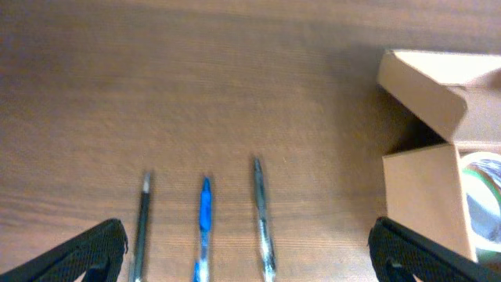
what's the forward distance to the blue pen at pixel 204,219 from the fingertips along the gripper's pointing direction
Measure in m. 0.136
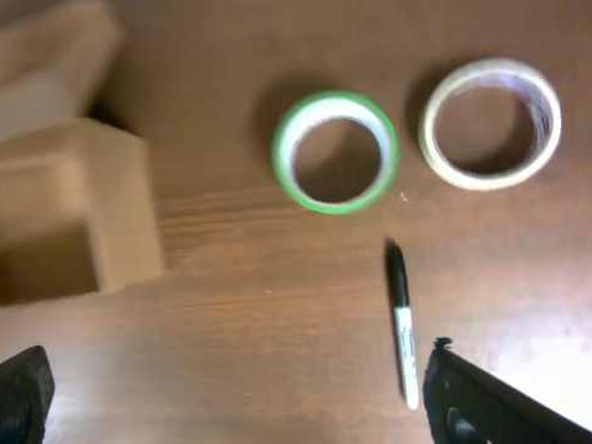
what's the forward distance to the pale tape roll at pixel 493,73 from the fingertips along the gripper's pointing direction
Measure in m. 0.259
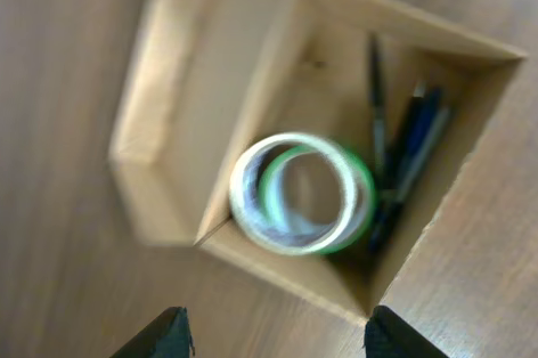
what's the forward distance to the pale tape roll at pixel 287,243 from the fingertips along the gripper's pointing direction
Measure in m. 0.167
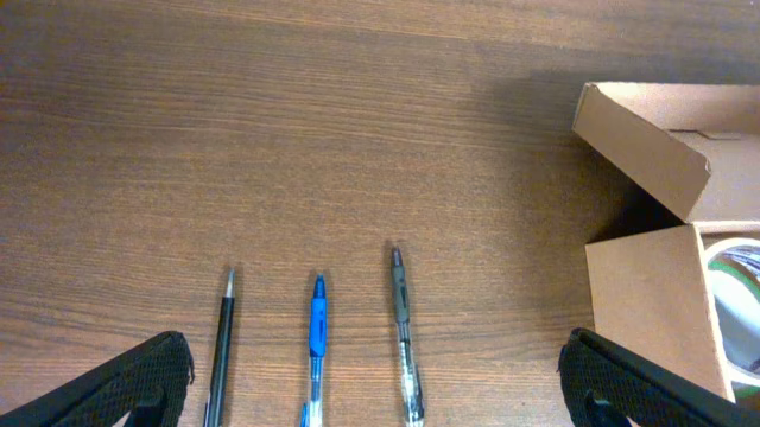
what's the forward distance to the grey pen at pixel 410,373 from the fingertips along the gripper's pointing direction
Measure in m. 0.128
